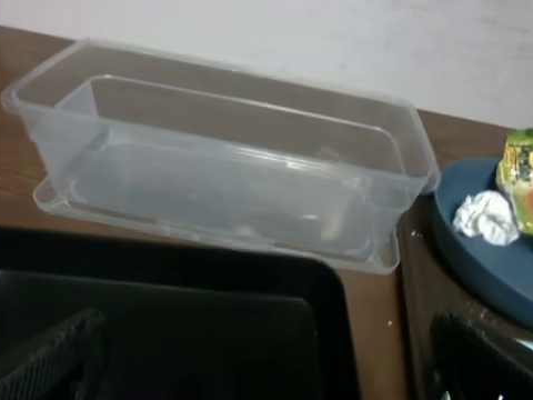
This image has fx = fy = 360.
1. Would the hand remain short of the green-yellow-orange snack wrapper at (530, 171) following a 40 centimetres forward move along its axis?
No.
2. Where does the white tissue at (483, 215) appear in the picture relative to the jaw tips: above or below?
In the picture, the white tissue at (483, 215) is above the jaw tips.
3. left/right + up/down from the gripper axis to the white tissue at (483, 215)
In the gripper's own frame, pointing the fingers straight at the white tissue at (483, 215) calls for a shift of 20.6 centimetres right and 9.2 centimetres down.
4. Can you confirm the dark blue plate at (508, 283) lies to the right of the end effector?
Yes.
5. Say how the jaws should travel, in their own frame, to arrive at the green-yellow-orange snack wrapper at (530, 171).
Using the gripper's own axes, the move from the fingertips to the green-yellow-orange snack wrapper at (530, 171) is 26.9 centimetres right, 6.3 centimetres down and 27.5 centimetres forward.
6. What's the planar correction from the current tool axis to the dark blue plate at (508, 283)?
Aligning the claw with the dark blue plate at (508, 283) in the gripper's frame takes 17.8 centimetres right and 10.1 centimetres down.
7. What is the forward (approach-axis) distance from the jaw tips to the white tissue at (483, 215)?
In the pointing direction, the distance still to close between the jaws and the white tissue at (483, 215) is 23.4 centimetres.
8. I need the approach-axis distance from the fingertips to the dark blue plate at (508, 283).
For the fingertips to be even with the dark blue plate at (508, 283), the arm must advance 14.3 centimetres.
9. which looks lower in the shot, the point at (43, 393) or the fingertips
The point at (43, 393) is lower in the shot.
